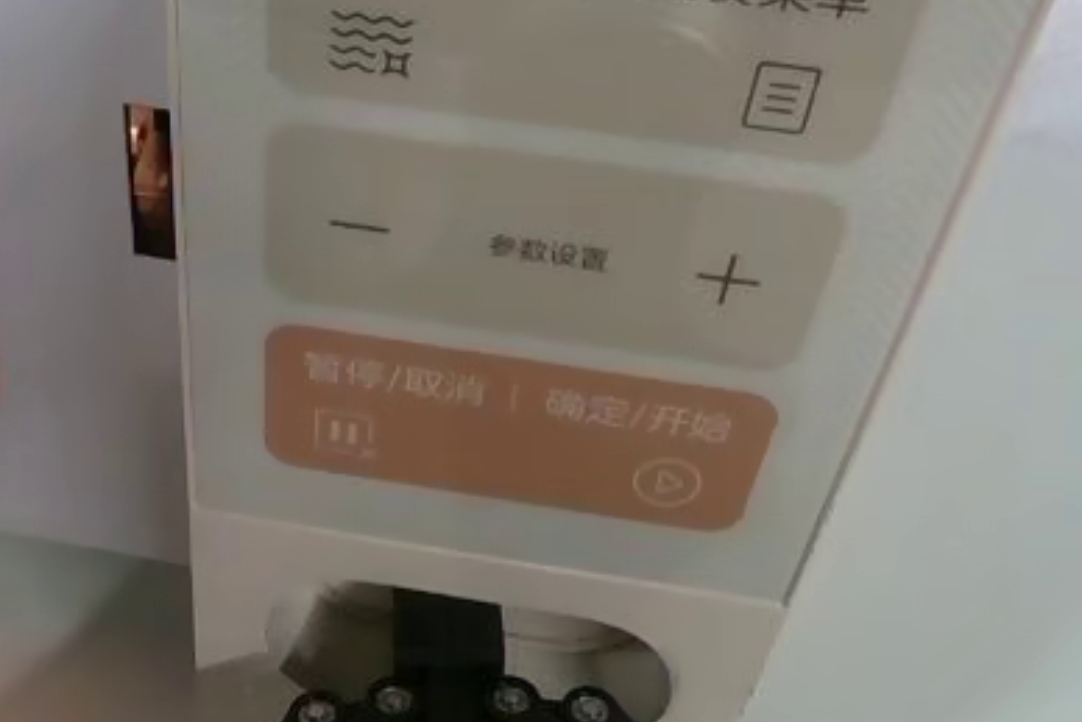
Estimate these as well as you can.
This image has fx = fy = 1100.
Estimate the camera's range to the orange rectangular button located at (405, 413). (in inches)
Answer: Looks like 5.1 inches.
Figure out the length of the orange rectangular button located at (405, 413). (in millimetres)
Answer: It's 58 millimetres long.
